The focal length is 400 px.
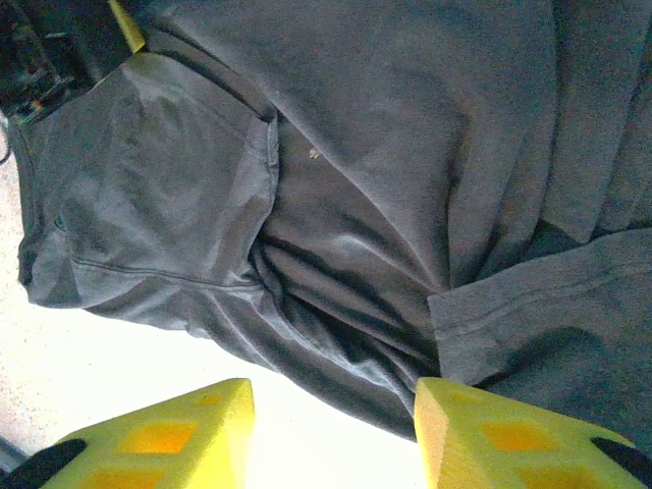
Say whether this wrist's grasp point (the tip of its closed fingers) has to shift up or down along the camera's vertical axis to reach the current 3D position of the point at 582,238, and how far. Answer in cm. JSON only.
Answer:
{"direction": "up", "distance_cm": 3.9}

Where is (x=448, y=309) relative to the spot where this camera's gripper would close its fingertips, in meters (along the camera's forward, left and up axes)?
(0.101, -0.058, 0.005)

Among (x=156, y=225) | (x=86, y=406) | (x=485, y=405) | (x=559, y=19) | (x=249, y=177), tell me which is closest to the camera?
(x=485, y=405)

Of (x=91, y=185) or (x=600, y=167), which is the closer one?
(x=600, y=167)

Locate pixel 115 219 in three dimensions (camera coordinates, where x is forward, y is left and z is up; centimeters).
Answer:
(32.1, 17.1, 2.4)

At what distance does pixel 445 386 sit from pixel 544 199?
0.534ft

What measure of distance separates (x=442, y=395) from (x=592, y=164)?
0.174 m

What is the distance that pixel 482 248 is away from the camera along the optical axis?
0.210 metres

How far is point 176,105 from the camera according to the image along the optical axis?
308 millimetres

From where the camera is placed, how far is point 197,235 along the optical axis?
0.947ft

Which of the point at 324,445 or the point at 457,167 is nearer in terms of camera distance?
the point at 457,167

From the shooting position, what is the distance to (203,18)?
28.6 cm

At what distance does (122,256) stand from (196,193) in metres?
0.084

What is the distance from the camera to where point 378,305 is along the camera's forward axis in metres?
0.247

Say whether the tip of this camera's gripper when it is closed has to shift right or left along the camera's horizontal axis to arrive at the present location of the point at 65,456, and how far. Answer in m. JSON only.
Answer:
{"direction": "left", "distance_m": 0.040}

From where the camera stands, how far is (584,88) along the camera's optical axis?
0.627 ft

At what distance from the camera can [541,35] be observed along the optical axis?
0.612ft

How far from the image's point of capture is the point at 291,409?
28.6 cm

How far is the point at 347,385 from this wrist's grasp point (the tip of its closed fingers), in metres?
0.178

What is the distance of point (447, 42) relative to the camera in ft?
0.695

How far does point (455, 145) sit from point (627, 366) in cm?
14.2

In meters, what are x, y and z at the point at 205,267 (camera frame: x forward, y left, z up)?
(0.283, 0.087, -0.013)

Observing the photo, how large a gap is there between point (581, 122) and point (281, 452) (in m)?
0.284

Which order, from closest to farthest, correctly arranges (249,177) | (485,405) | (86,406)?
1. (485,405)
2. (249,177)
3. (86,406)

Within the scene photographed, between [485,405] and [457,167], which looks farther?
[457,167]

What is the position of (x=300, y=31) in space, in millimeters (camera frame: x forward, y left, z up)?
(258, 18, 142)
